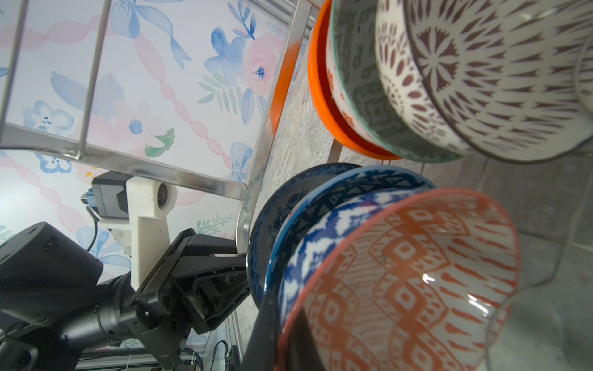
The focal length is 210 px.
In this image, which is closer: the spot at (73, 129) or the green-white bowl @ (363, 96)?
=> the green-white bowl @ (363, 96)
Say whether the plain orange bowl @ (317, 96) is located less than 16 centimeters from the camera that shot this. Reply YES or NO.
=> YES
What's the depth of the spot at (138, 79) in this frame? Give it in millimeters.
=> 465 millimeters
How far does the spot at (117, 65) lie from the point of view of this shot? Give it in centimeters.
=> 44.6 centimeters
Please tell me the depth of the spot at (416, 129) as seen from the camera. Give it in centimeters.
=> 8.8 centimeters
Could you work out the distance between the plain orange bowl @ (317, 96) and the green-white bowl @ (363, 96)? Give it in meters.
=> 0.033 meters
